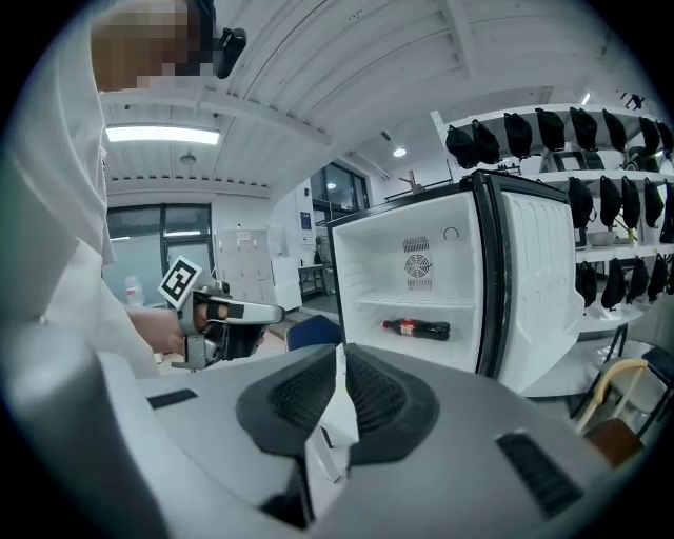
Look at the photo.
Point (x=367, y=172) — depth? Use feet. A rough figure will do. Digits only. Answer: 18
Which is at a greater distance from the camera, point (x=257, y=211) or the cola bottle at (x=416, y=330)? Answer: point (x=257, y=211)
Need depth of point (x=384, y=315) from the camera. Use feet. A rough figure will do. Digits only. Answer: 2
How far away does point (x=331, y=210) sit from the point where this was shot? Use feet. A rough figure will do. Digits only. Answer: 15
How far do you reckon point (x=235, y=245) is from the cola bottle at (x=416, y=330)? Use feet. A rough figure will do. Digits only. Answer: 9
